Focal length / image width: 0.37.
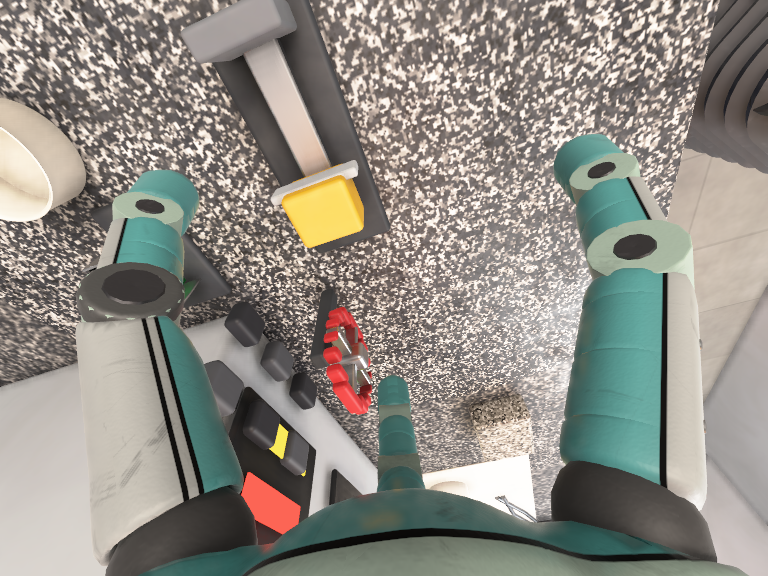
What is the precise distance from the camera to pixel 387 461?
13.0 centimetres

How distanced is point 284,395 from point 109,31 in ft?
1.634

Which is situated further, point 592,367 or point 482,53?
point 482,53

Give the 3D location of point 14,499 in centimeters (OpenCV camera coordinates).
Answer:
(-41.1, 23.5, 34.6)

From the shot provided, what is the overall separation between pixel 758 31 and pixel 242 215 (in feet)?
2.564

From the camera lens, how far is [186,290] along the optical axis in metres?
0.431

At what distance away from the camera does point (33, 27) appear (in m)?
0.289

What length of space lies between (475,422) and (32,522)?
0.661m

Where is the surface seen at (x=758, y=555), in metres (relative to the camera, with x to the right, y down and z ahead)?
(2.492, 1.780, 2.073)

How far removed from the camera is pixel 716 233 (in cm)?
146.6

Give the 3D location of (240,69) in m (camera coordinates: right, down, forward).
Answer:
(-0.140, -0.214, 0.305)

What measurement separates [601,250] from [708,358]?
2.925 metres

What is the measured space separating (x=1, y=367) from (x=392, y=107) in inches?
31.93

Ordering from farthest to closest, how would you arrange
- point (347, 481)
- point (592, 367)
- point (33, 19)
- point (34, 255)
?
point (347, 481) → point (34, 255) → point (33, 19) → point (592, 367)

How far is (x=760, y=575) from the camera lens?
2.011 m

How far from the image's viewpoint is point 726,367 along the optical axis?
2099 mm

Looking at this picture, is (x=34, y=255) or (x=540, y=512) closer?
(x=34, y=255)

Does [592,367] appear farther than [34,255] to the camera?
No

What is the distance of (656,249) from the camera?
6.3 cm

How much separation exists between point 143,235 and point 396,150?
33.7 cm

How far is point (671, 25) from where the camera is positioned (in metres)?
0.311

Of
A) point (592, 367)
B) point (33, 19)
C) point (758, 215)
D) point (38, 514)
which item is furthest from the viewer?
point (758, 215)

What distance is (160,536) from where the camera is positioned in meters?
0.041
